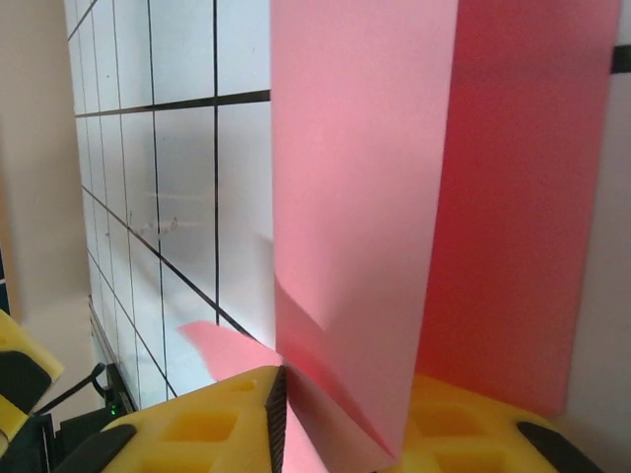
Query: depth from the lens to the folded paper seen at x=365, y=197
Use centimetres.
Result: I'd estimate 8 centimetres.
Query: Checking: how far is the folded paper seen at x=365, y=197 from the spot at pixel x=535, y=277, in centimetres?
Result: My estimate is 3 centimetres.
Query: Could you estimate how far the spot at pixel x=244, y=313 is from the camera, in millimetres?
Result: It's about 174 millimetres away.
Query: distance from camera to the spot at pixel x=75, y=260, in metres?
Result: Roughly 0.64 metres.
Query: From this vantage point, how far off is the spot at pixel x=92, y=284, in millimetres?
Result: 626 millimetres from the camera.
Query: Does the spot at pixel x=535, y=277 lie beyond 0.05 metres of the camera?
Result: yes
